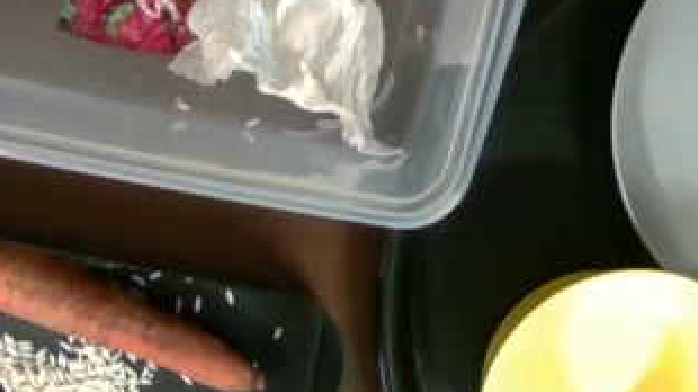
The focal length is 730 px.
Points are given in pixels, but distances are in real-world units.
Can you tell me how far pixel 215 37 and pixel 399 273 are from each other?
0.402 feet

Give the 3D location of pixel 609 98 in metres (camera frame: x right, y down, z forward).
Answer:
(0.114, -0.043, 0.313)

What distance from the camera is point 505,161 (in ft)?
1.039

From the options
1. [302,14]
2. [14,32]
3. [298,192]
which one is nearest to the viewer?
[298,192]

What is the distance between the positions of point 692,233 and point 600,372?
7.4 cm

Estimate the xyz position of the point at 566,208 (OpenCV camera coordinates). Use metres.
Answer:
(0.096, 0.005, 0.320)

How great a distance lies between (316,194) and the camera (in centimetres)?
22.1

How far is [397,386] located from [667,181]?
147 millimetres

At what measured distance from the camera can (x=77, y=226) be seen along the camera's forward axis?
0.320 meters

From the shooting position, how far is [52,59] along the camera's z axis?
308 millimetres

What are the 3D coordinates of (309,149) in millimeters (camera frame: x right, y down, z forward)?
(-16, -19, 306)

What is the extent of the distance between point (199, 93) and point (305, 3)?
6.5cm

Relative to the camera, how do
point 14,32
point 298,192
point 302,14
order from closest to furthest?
point 298,192, point 302,14, point 14,32

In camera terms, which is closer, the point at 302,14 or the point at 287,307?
the point at 302,14

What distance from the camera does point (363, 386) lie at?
13.03 inches

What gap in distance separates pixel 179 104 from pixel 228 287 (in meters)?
0.081

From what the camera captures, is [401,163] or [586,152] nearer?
[401,163]

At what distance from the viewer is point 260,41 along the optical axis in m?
0.271

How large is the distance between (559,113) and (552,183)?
0.101 ft

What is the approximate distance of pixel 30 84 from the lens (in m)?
0.309

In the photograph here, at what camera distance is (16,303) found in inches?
11.56

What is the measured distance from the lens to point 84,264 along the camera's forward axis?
1.014 feet
